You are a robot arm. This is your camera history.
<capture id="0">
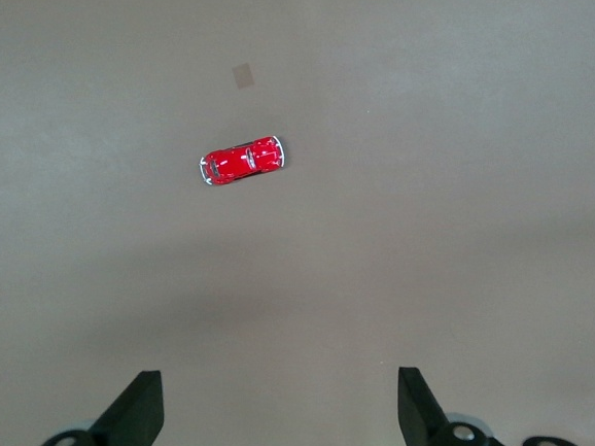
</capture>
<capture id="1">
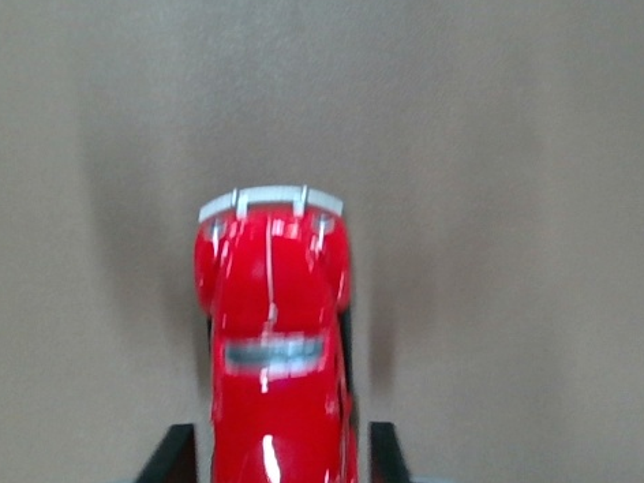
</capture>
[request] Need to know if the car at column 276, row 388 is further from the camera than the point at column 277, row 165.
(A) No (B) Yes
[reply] (A) No
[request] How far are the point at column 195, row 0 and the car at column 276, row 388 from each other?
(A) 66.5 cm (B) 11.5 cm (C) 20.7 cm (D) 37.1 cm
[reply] (B) 11.5 cm
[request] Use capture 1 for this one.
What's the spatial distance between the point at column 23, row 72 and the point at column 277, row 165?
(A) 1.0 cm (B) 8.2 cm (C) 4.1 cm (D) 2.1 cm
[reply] (B) 8.2 cm
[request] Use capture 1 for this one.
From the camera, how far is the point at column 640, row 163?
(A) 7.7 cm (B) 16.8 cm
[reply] (B) 16.8 cm
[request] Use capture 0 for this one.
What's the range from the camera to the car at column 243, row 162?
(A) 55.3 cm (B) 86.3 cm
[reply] (A) 55.3 cm
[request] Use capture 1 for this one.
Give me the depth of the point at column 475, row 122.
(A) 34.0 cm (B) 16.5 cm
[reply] (B) 16.5 cm
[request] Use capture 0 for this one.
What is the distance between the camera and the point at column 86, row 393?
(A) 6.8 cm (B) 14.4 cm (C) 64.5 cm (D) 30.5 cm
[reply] (C) 64.5 cm
